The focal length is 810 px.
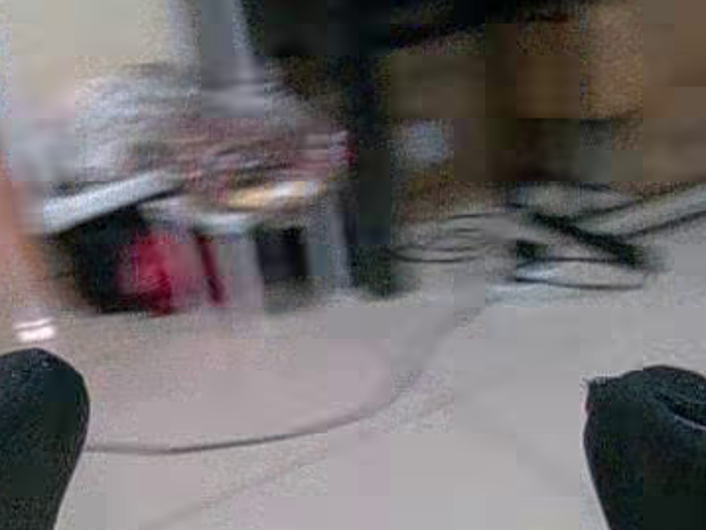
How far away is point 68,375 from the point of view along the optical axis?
0.10 metres

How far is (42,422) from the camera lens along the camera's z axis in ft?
0.27

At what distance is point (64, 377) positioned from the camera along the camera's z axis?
9.7 centimetres

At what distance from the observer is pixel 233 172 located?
135.5 centimetres

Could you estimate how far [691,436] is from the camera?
0.08 meters

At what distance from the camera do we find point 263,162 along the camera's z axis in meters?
1.36
